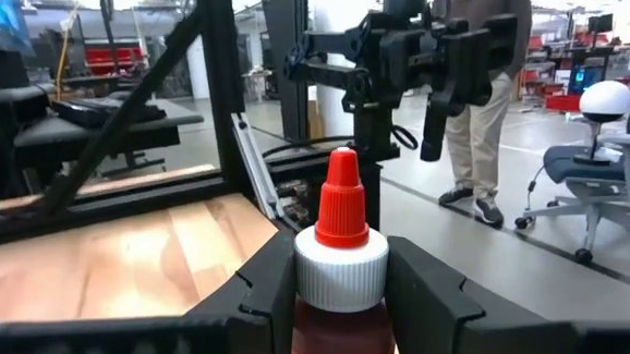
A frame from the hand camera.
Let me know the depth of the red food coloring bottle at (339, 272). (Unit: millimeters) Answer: 88 mm
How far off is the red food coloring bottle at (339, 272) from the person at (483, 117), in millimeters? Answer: 2248 mm
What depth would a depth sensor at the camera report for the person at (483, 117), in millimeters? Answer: 2077 mm
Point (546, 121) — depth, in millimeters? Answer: 4813 mm
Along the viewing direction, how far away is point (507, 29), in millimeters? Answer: 440 mm
